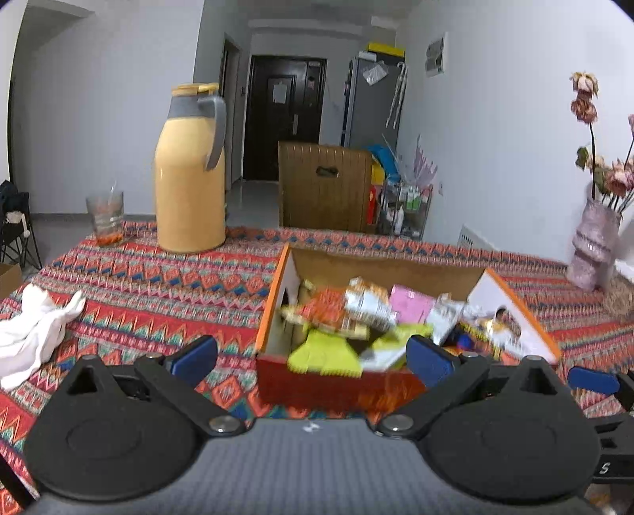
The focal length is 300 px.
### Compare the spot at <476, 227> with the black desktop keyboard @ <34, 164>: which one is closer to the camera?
No black desktop keyboard in this image

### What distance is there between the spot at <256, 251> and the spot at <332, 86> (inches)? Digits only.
176.2

